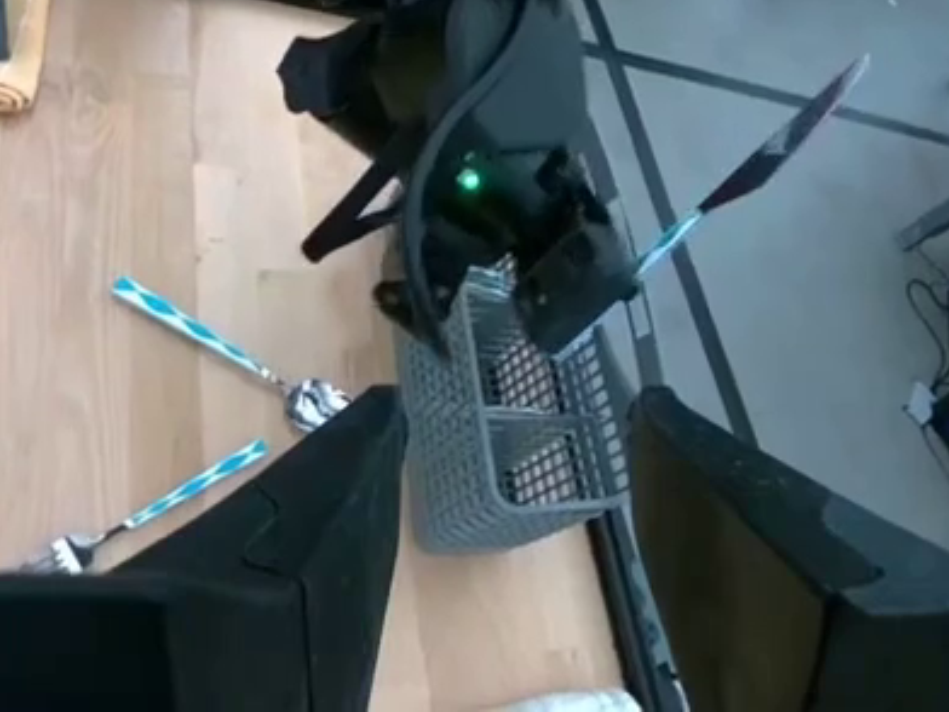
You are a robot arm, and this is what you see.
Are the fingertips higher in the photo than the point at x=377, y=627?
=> yes
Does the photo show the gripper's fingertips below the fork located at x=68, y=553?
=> no
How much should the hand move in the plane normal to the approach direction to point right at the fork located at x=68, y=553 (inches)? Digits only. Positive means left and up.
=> [9.2, -10.2]
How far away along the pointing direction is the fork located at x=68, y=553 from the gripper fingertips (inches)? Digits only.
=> 11.1
